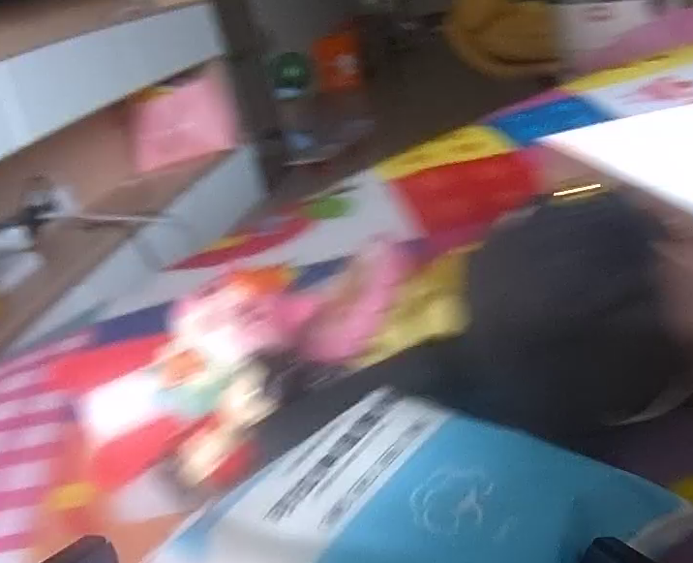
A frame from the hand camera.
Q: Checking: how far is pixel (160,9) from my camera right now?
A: 2008 millimetres
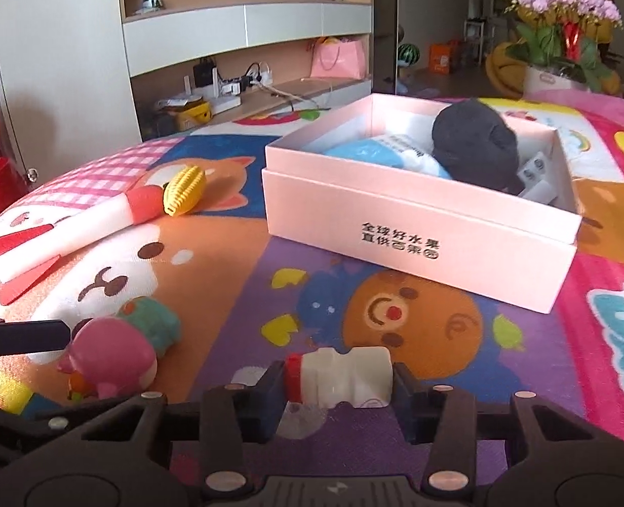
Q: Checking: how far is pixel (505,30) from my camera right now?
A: 4198 millimetres
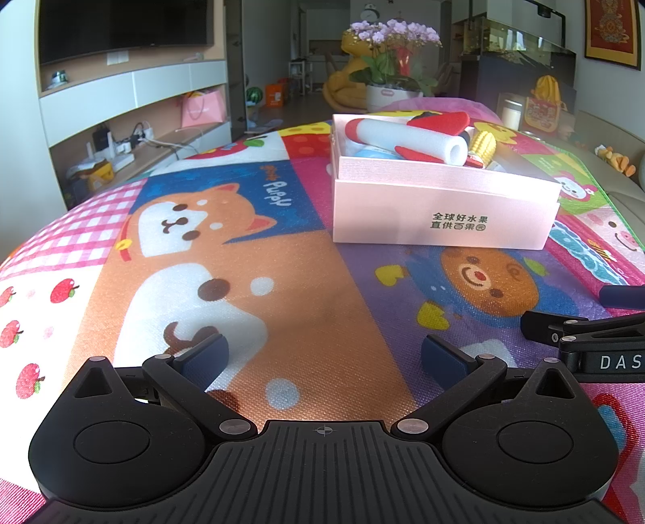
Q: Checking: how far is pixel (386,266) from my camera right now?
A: 205 millimetres
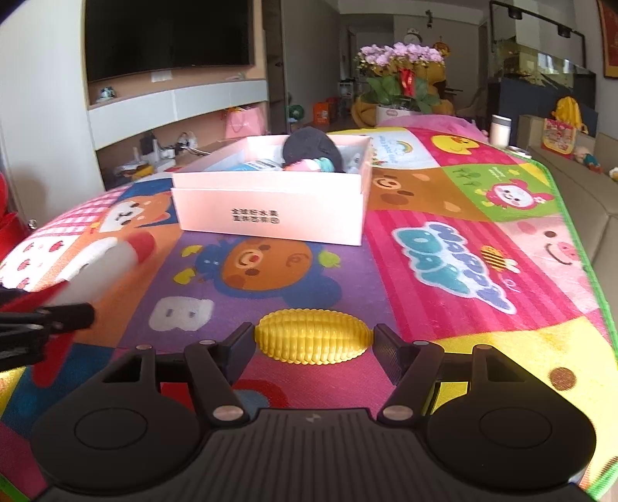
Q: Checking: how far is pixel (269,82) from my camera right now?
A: 2243 millimetres
